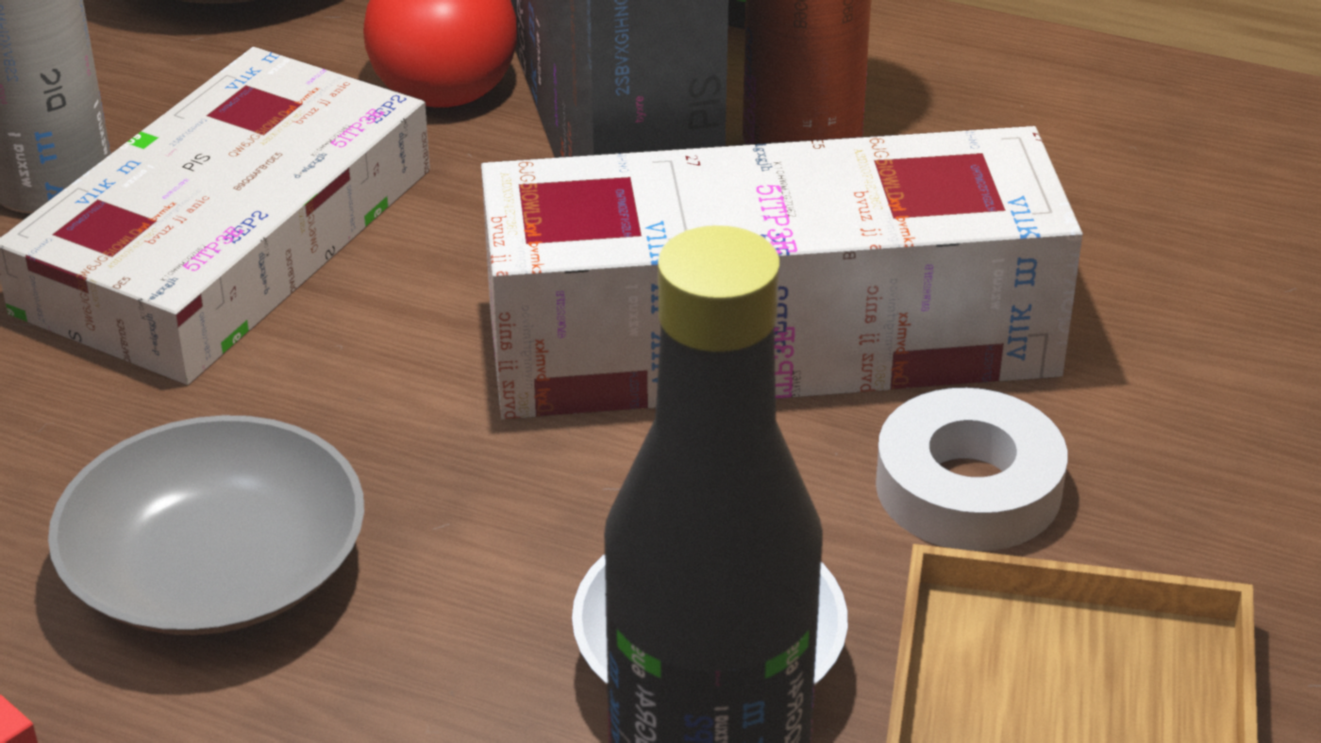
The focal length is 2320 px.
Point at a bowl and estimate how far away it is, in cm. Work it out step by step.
Pixel: (207, 524)
Endpoints: (51, 556), (362, 494)
Apparent size = sqrt((362 - 51)^2 + (556 - 494)^2) = 317 px
Actual size: about 10.8 cm
Distance = focal length * actual size / apparent size = 2320 * 10.8 / 317 = 79.0 cm
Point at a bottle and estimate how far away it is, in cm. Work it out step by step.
Pixel: (713, 520)
Endpoints: (623, 483), (803, 483)
Apparent size = 803 - 623 = 180 px
Actual size: about 4.8 cm
Distance = focal length * actual size / apparent size = 2320 * 4.8 / 180 = 61.9 cm
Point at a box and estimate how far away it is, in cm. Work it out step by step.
Pixel: (848, 239)
Endpoints: (777, 143), (794, 396)
Apparent size = sqrt((794 - 777)^2 + (396 - 143)^2) = 254 px
Actual size: about 9.9 cm
Distance = focal length * actual size / apparent size = 2320 * 9.9 / 254 = 90.4 cm
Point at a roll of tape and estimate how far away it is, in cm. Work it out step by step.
Pixel: (971, 500)
Endpoints: (878, 460), (1064, 478)
Apparent size = sqrt((1064 - 878)^2 + (478 - 460)^2) = 187 px
Actual size: about 6.7 cm
Distance = focal length * actual size / apparent size = 2320 * 6.7 / 187 = 83.1 cm
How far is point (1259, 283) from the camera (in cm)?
94.9
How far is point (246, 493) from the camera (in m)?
0.84
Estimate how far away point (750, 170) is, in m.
0.89
